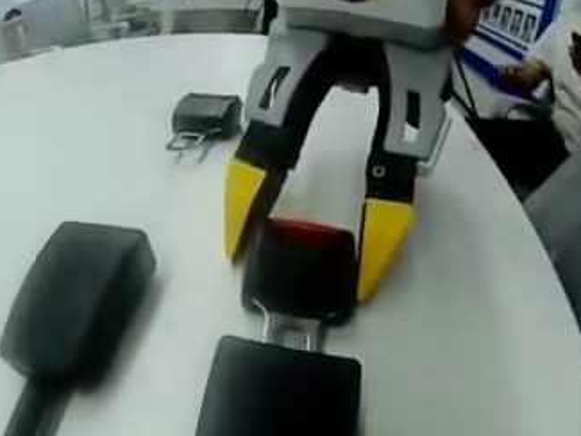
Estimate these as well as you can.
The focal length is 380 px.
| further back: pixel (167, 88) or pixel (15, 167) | pixel (167, 88) |
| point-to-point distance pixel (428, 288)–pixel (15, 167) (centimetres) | 33 |
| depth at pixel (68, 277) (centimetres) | 14 |
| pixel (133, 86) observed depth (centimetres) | 41 |
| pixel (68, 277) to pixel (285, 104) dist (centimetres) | 13 |
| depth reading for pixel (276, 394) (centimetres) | 10 |
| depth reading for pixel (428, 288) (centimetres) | 19 |
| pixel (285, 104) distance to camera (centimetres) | 19 |
